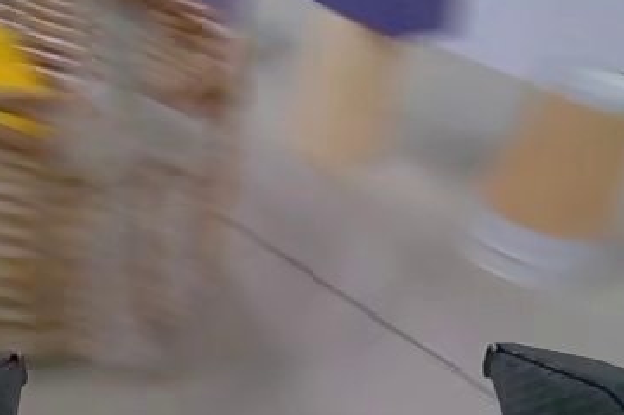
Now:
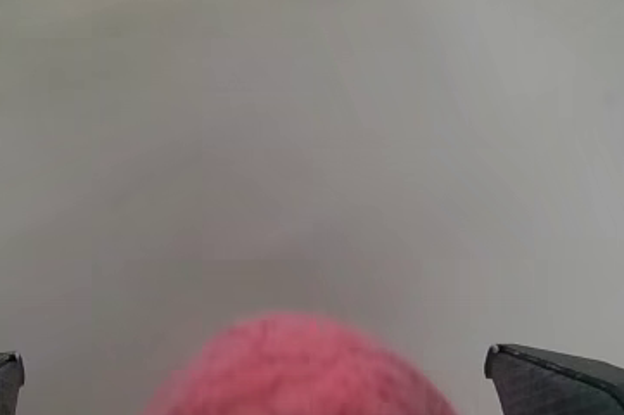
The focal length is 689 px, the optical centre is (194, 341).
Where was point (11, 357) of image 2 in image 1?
on the gripper
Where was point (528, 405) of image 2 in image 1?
on the gripper
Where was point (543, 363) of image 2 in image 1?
on the gripper
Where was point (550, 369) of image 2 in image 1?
on the gripper
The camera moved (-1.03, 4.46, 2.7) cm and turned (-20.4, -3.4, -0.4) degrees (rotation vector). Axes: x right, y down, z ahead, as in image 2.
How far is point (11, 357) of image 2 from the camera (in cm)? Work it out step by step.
Same point in image 1: it moves with the camera, so can't triangulate
Estimated depth ≈ 9.9 cm
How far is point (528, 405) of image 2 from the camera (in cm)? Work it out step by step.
Same point in image 1: it moves with the camera, so can't triangulate
Estimated depth ≈ 9.0 cm
